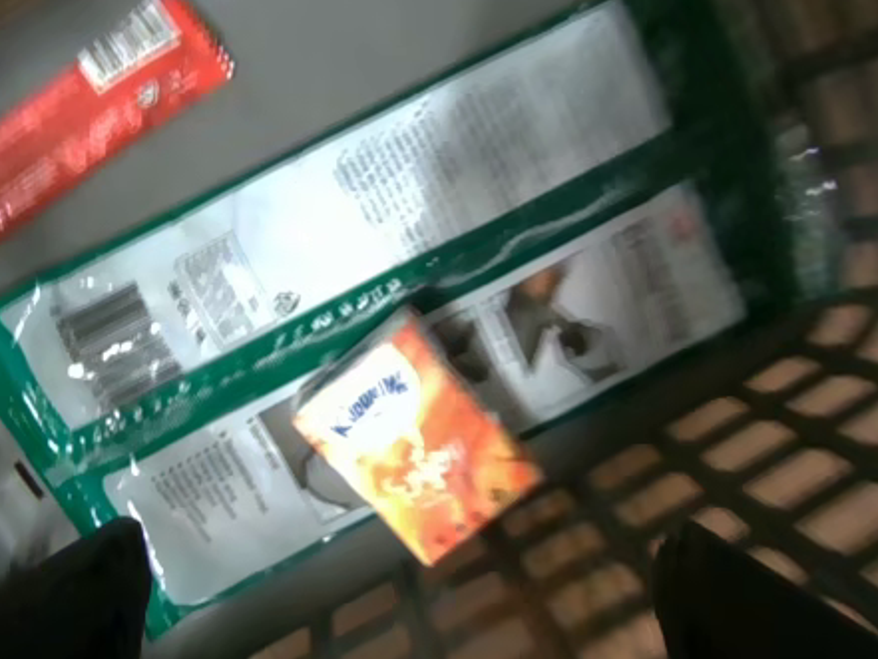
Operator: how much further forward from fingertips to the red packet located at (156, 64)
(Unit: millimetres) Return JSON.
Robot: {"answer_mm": 158}
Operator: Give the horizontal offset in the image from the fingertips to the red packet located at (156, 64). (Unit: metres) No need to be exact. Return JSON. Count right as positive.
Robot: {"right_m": -0.08}
